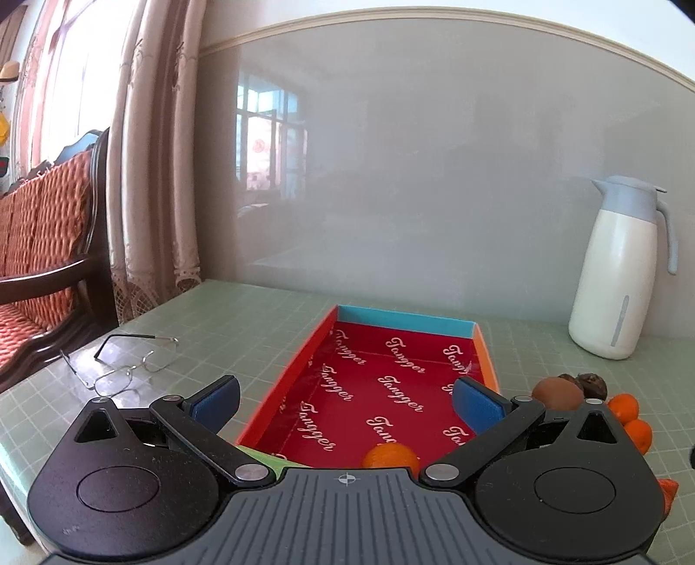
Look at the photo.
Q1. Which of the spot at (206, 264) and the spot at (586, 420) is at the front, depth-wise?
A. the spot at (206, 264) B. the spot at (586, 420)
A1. B

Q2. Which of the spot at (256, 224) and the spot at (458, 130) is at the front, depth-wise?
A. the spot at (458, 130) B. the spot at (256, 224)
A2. A

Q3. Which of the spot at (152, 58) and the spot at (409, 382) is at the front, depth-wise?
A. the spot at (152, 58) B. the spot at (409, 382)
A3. B

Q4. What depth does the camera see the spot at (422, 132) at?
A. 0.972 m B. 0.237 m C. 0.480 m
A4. C

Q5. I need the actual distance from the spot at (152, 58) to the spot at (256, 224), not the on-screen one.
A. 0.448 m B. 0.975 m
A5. A

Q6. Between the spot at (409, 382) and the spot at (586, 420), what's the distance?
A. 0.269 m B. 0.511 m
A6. A

